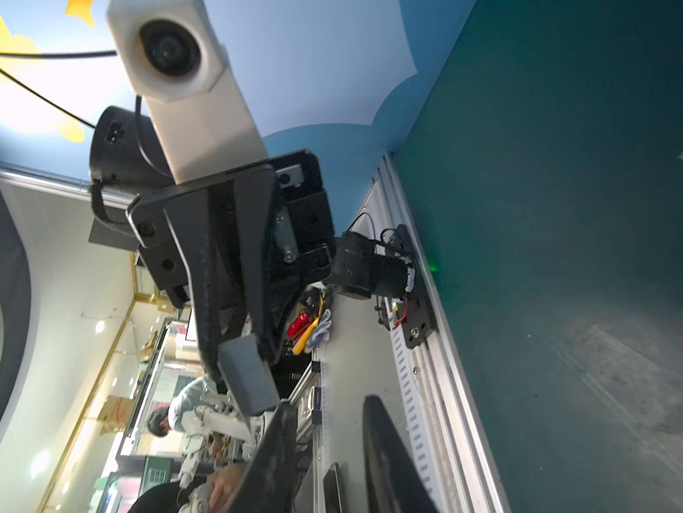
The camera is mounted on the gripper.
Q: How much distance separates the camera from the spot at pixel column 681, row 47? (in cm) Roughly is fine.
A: 24cm.
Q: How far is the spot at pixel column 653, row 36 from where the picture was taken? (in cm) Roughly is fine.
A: 26cm.
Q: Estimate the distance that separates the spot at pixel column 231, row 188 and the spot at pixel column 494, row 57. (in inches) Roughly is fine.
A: 18in.
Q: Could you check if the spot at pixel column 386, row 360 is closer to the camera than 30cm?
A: No.
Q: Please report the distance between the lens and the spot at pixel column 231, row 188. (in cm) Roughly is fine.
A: 14cm.
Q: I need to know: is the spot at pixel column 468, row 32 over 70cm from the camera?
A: No.
